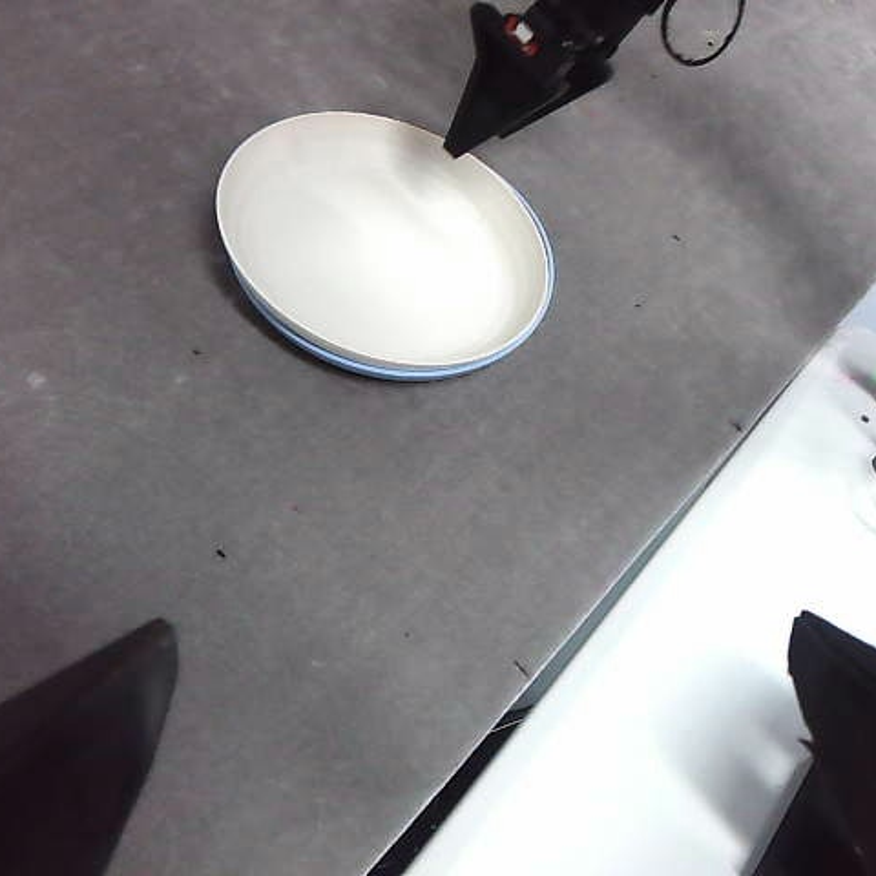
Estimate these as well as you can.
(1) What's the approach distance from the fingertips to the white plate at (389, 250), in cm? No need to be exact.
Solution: 43
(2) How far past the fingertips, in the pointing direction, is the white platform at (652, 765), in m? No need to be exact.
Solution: 0.22
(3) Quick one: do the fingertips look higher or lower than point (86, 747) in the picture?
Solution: higher
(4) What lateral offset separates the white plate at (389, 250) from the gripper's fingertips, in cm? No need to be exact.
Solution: left by 6
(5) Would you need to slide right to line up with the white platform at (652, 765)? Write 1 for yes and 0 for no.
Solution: 1
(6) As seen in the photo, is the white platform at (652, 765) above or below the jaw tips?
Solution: below
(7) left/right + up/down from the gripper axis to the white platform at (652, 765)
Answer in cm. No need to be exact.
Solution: right by 8; down by 22
